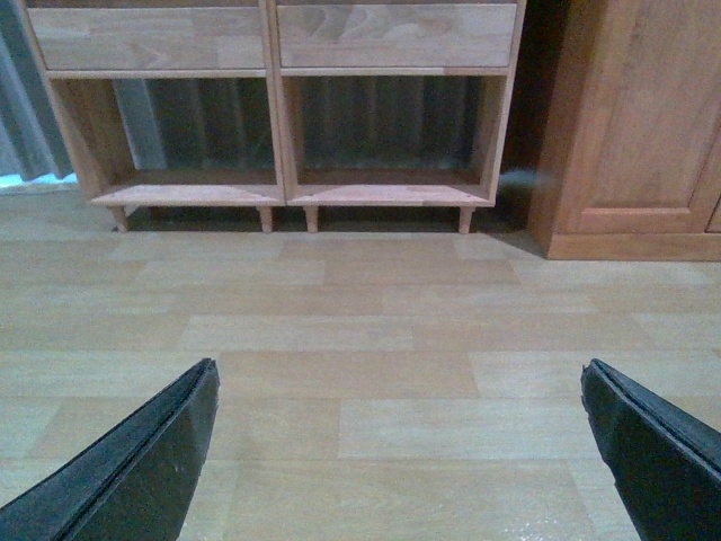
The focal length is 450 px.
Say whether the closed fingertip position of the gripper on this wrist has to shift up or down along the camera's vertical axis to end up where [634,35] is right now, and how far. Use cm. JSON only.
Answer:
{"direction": "up", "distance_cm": 52.8}

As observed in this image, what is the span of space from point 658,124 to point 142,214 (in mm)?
1469

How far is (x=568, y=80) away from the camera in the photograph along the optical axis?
1046 millimetres

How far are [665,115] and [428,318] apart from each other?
0.72 metres

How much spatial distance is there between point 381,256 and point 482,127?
1.590ft

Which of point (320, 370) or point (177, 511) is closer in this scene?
point (177, 511)

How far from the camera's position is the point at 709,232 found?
1.17 m

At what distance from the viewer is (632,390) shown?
86 millimetres

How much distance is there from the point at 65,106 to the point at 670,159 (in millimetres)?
1546

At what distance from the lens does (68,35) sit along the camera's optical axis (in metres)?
1.04

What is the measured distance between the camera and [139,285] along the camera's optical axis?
3.572 feet

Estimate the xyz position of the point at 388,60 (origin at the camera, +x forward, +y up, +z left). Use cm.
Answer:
(107.8, 52.0, -6.7)

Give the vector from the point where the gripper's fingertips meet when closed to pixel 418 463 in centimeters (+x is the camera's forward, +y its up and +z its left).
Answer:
(58.1, -26.5, -8.1)

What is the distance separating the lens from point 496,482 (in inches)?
25.71

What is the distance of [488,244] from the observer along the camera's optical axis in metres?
1.27

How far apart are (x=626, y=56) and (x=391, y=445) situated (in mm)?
939

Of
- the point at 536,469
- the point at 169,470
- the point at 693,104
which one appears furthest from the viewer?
the point at 693,104

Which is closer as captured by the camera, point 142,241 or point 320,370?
point 320,370

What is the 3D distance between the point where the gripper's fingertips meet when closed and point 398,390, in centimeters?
73.2

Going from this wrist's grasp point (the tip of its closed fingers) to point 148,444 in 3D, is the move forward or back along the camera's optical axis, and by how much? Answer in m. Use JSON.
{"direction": "back", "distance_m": 0.027}

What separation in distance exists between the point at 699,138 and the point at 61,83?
159.5cm

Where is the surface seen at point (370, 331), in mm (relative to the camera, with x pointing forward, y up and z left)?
(939, -118, -20)

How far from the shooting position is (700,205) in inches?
44.77

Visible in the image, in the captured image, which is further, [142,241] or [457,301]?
[142,241]

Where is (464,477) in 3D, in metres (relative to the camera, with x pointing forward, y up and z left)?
(0.661, -0.299, -0.154)

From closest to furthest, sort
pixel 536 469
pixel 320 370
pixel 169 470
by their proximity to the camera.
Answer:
pixel 169 470
pixel 536 469
pixel 320 370

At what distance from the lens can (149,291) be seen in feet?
3.49
